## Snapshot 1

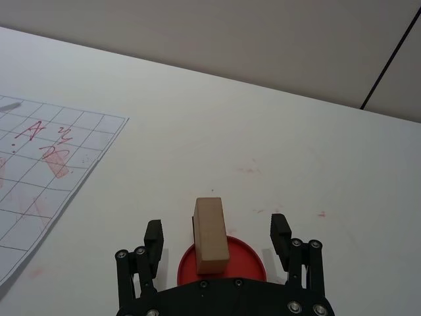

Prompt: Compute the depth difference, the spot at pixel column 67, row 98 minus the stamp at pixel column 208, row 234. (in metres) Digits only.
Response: 0.145

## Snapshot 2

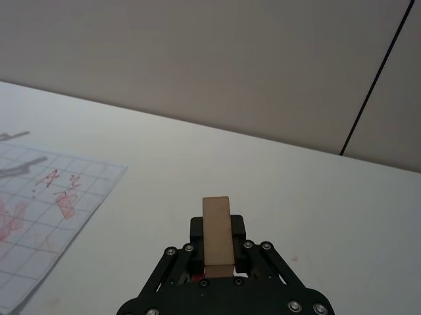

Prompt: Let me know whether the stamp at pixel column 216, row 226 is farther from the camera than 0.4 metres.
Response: nope

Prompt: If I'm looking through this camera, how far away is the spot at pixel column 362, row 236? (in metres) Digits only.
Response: 0.310

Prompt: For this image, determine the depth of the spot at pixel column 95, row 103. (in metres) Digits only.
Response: 0.509

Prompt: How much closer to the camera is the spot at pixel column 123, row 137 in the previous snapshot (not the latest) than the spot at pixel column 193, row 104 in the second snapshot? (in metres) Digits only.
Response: 0.204

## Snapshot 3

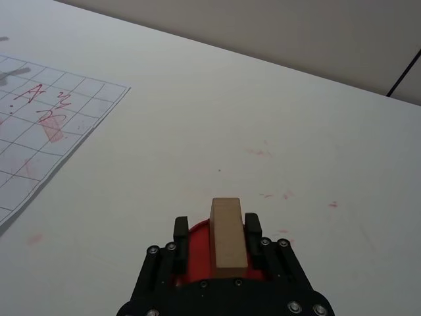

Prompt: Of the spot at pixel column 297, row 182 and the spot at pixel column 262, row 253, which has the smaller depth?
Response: spot at pixel column 262, row 253

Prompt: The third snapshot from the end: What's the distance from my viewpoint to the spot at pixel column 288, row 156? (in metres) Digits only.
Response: 0.300

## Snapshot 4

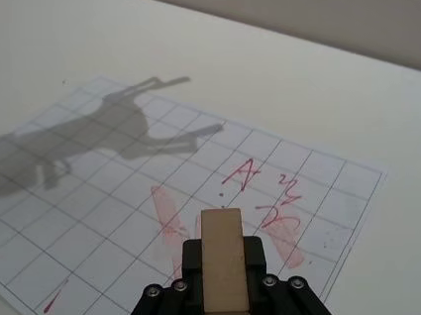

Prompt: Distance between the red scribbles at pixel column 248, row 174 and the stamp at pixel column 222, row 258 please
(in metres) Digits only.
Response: 0.124

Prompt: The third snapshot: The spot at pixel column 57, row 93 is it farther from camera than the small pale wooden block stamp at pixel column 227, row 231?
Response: yep

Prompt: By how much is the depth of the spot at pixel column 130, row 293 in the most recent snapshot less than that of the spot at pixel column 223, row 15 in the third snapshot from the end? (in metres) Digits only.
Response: 0.177

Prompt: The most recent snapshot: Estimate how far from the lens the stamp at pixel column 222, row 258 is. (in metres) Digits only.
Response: 0.154

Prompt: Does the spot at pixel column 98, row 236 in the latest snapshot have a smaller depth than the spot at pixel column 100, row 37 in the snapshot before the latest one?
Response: yep

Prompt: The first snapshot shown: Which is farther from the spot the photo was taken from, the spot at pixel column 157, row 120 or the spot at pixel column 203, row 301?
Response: spot at pixel column 157, row 120

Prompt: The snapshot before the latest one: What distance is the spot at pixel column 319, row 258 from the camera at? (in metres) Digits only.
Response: 0.191

